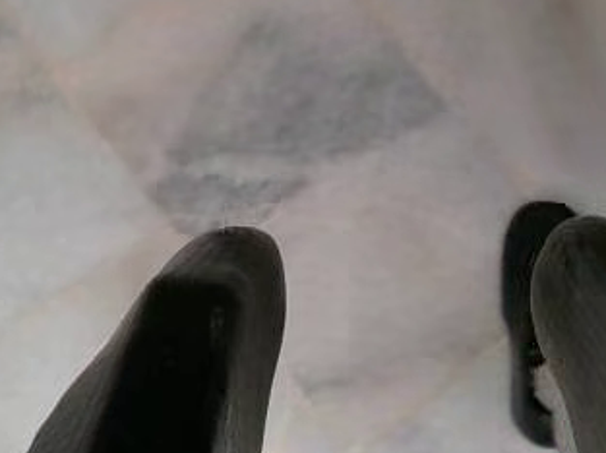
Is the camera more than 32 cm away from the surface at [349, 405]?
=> Yes
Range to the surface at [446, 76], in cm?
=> 65.8 cm
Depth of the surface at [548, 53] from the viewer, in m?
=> 0.644 m
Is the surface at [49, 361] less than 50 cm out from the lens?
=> No
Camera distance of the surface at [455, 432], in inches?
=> 25.9 in
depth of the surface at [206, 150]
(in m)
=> 0.692 m
